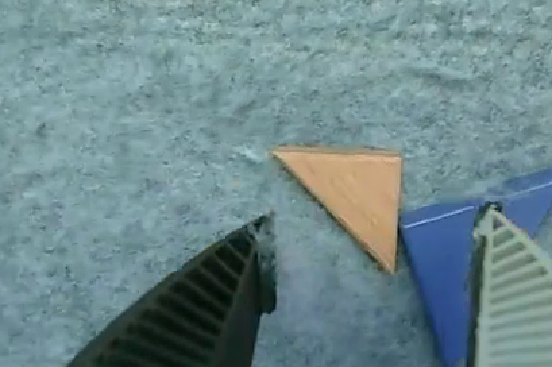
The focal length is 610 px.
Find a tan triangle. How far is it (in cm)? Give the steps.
Location: (354, 196)
Opposite edges: (330, 213), (394, 152)
Size in the image = sqrt((394 - 330)^2 + (213 - 152)^2) = 88 px
Actual size: about 2.4 cm
Depth = focal length * actual size / size in the image = 610 * 2.4 / 88 = 16.6 cm
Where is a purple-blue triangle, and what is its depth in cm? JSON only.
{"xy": [454, 255], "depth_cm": 16.3}
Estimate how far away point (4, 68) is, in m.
0.164
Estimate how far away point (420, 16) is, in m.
0.161
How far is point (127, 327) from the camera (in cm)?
9.5
